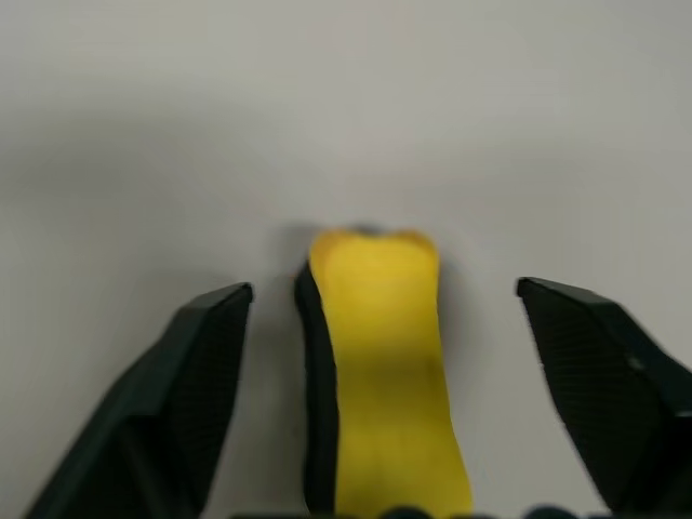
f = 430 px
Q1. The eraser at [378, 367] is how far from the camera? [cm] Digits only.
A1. 10.8

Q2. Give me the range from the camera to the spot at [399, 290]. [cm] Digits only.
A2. 11.5

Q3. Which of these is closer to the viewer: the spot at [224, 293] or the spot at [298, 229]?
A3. spot at [224, 293]

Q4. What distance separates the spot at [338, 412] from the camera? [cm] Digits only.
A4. 10.3

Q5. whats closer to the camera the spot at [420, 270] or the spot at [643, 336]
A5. spot at [643, 336]

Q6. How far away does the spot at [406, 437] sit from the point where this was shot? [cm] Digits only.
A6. 10.3

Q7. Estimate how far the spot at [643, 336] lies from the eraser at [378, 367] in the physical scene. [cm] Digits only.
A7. 5.7

